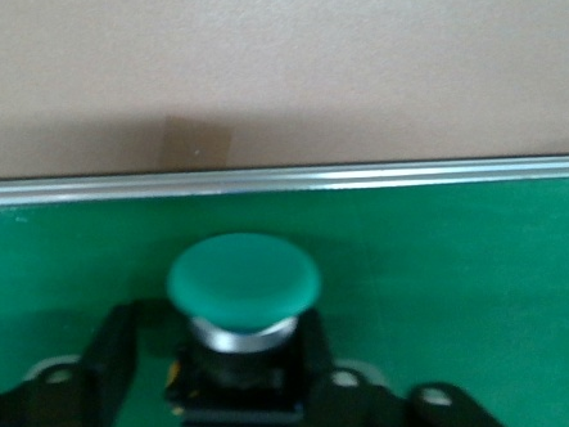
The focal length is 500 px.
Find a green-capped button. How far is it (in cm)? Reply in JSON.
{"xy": [239, 281], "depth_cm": 13.2}
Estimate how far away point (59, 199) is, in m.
0.150
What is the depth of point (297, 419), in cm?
12.3
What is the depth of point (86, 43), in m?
0.207
